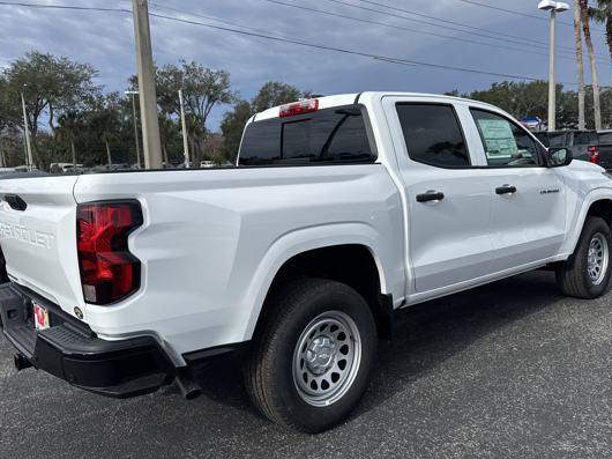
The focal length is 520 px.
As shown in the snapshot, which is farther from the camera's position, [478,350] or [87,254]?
[478,350]

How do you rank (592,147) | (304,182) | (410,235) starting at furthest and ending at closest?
(592,147) > (410,235) > (304,182)

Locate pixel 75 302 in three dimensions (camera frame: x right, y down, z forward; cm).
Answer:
(-104, 33, 234)

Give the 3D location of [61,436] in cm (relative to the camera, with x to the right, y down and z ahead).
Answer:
(-138, 116, 295)

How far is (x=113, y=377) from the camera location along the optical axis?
7.19 ft

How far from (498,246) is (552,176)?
1.07 metres

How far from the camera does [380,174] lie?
314 cm

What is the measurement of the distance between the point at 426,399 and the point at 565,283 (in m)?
2.60

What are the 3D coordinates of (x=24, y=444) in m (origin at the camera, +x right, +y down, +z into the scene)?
(-1.55, 1.18, 2.88)

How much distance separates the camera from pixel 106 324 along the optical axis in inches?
86.2

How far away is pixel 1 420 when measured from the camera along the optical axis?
3.17 meters

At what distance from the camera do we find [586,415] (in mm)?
2958

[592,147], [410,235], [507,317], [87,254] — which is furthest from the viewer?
[592,147]

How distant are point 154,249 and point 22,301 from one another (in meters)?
1.38

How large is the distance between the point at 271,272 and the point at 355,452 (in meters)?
1.04

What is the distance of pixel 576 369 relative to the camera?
11.7ft

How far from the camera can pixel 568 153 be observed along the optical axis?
14.9ft

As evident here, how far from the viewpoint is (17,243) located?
2875 mm

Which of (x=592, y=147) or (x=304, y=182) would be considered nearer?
(x=304, y=182)

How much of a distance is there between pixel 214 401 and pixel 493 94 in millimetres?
63914

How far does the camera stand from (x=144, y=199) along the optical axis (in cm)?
218

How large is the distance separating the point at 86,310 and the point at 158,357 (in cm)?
38

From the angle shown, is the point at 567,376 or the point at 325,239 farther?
the point at 567,376
